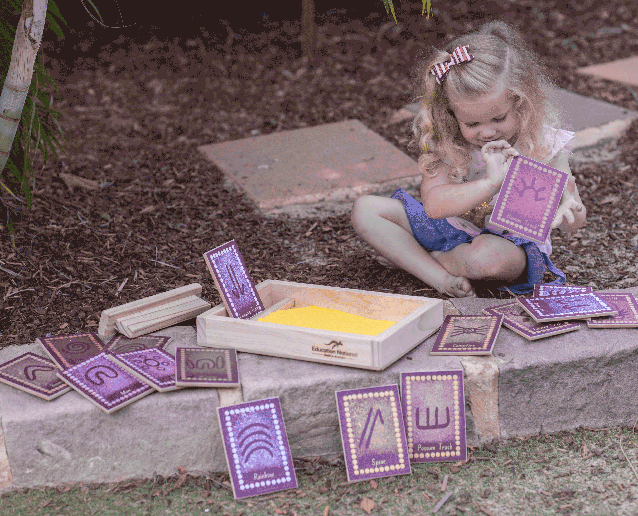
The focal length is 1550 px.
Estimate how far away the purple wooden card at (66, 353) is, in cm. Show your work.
Edge pixels: (44, 350), (104, 343)
Real size ~ 8.8 cm
Size in the image = sqrt((104 - 44)**2 + (350 - 343)**2) = 60 px
Depth = focal length * real size / size in the image = 1550 * 8.8 / 60 = 227.3 cm
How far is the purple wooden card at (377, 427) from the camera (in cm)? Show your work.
Edge pixels: (365, 387), (378, 477)
Real size ~ 12.6 cm
Size in the image = sqrt((378 - 365)**2 + (477 - 387)**2) = 91 px
Depth = focal length * real size / size in the image = 1550 * 12.6 / 91 = 214.6 cm
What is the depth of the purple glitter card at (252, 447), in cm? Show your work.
Edge pixels: (248, 402), (266, 493)
Real size ~ 12.9 cm
Size in the image = sqrt((266 - 248)**2 + (493 - 402)**2) = 93 px
Depth = focal length * real size / size in the image = 1550 * 12.9 / 93 = 215.0 cm
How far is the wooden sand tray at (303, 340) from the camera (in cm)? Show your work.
Edge pixels: (204, 312), (426, 338)
Real size ~ 32.0 cm
Size in the image = sqrt((426 - 204)**2 + (338 - 312)**2) = 224 px
Depth = focal length * real size / size in the image = 1550 * 32.0 / 224 = 221.4 cm
